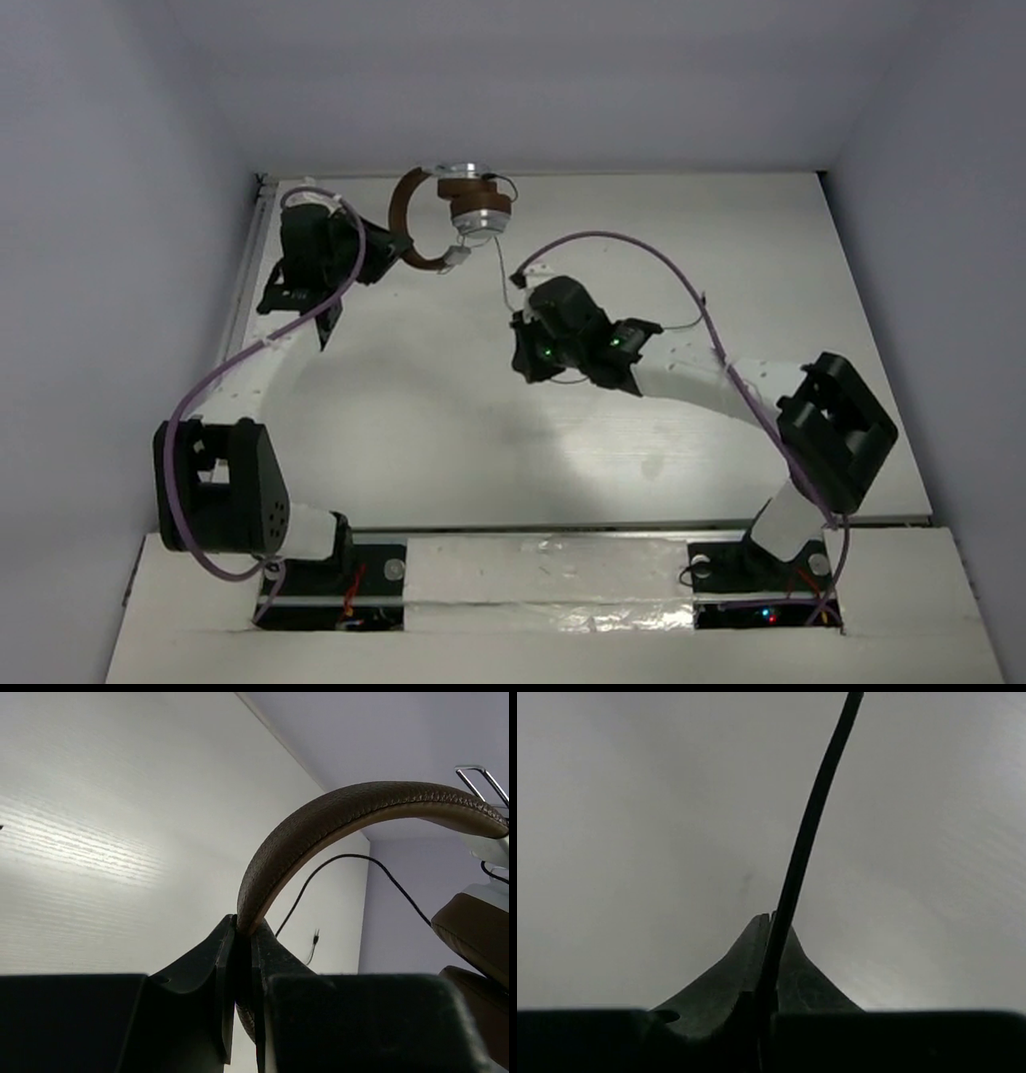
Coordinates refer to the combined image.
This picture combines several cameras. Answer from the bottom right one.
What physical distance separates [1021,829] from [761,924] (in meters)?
0.138

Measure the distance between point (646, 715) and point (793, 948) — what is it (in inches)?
7.67

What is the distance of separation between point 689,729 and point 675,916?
102 millimetres

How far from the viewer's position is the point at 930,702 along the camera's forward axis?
0.212 m

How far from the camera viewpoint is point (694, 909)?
0.869 ft

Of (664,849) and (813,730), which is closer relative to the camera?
(813,730)

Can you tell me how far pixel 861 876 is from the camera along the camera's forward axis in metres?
0.232

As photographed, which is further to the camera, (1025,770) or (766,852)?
(766,852)

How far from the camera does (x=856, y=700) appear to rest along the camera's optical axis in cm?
22.1

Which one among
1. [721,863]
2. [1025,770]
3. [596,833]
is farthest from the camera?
[596,833]

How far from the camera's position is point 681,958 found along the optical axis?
27.1 centimetres

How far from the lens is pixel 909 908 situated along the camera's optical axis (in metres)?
0.226

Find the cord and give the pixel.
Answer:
(823, 798)

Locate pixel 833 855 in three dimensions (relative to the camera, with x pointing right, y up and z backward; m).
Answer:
(0.030, 0.013, -0.235)

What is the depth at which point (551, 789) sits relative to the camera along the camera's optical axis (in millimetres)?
287

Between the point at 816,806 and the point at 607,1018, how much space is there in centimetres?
20.8

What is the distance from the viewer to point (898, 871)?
0.226m

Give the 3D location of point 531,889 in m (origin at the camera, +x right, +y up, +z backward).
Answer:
(-0.148, -0.004, -0.301)
